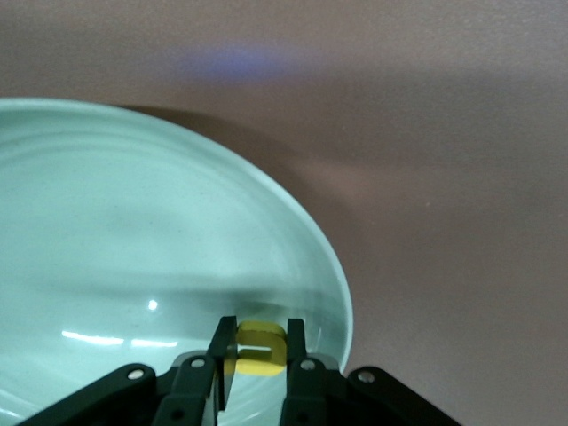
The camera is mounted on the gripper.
Q1. Please estimate how far the spot at x=113, y=361 lies from the spot at x=517, y=215. [cm]
A1. 20.5 centimeters

Q2. Please estimate how far the spot at x=119, y=128 lies from the spot at x=73, y=380. [cm]
A2. 14.0 centimeters

Q3. Please estimate how far the spot at x=450, y=112 lies from the spot at x=526, y=276. [cm]
A3. 9.7 centimeters

Q4. So how much further back is the spot at x=526, y=276 than the spot at x=119, y=128, then in cm?
A4. 5.4 centimeters

